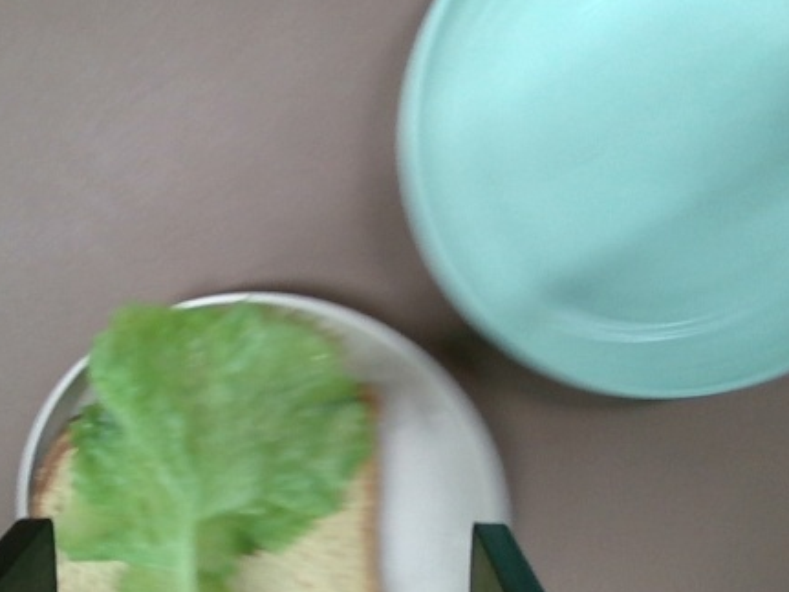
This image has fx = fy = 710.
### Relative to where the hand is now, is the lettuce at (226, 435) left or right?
left

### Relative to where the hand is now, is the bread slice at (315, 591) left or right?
right

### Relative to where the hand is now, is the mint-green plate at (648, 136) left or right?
right

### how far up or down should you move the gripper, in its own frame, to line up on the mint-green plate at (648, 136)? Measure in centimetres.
up 10.2 cm

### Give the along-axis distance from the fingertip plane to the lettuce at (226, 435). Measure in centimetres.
10.0 cm

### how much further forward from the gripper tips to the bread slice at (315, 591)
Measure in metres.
0.124 m

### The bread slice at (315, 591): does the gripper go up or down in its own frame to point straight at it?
down

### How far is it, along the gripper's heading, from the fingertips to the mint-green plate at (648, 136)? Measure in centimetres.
11.9 cm

